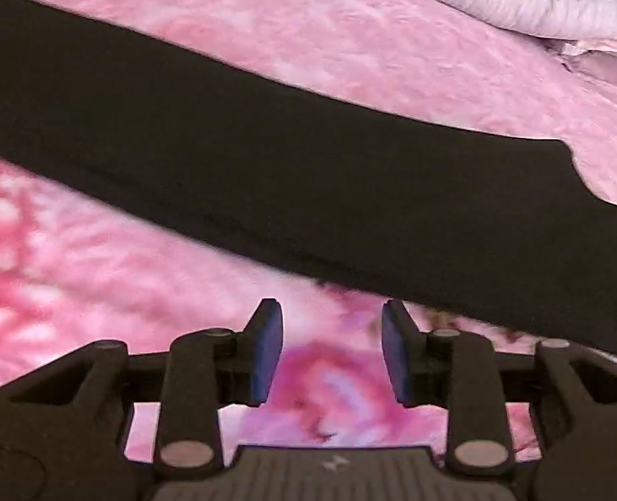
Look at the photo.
**Question:** Tell me the distance from the viewpoint to the spot at pixel (405,131).
**Answer:** 43.4 centimeters

**Question:** Find the distance between the spot at pixel (600,380) and the camera.
**Answer:** 8.0 centimeters

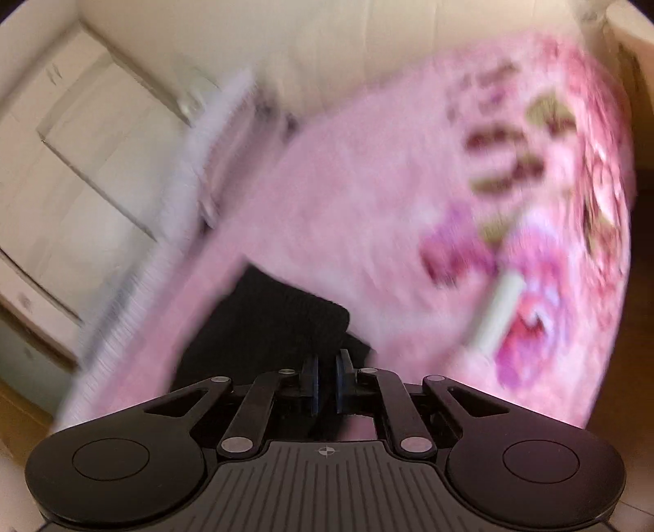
**Question:** Tell me the distance from the viewpoint to the spot at pixel (251,422).
**Answer:** 6.7 centimeters

**Question:** Find the distance between the spot at pixel (466,142) and the camera.
**Answer:** 23.9 centimeters

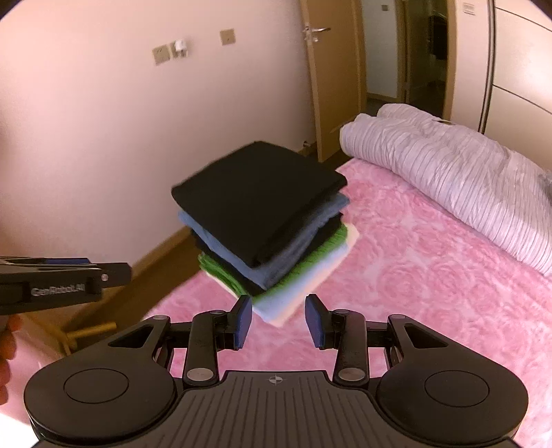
**Question:** Tell me the distance from the viewpoint to the spot at pixel (327,48).
**Answer:** 134.6 centimeters

**Question:** Find the distance between the spot at pixel (229,65) and the camera.
**Answer:** 115.8 centimeters

